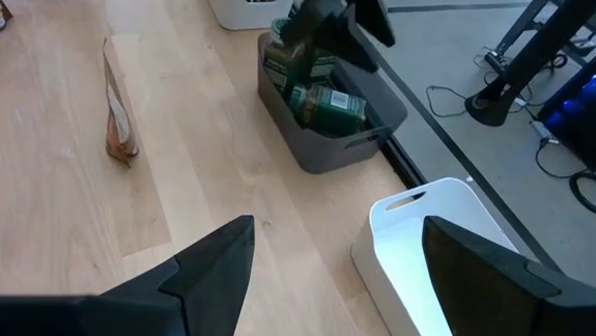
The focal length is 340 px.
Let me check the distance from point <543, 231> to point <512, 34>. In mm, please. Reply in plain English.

The distance from point <543, 231> to point <512, 34> is 1638 millimeters.

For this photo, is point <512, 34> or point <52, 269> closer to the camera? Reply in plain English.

Weighing point <512, 34> against point <52, 269> for camera distance, the nearer is point <52, 269>.

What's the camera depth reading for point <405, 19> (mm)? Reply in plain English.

Measured from the camera, point <405, 19> is 2535 millimeters away.

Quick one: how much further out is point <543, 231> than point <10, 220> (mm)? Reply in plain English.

The extra depth of point <543, 231> over point <10, 220> is 1232 millimeters.

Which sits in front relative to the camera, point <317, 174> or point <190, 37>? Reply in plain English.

Of point <317, 174> and point <190, 37>, the lower depth value goes to point <317, 174>.

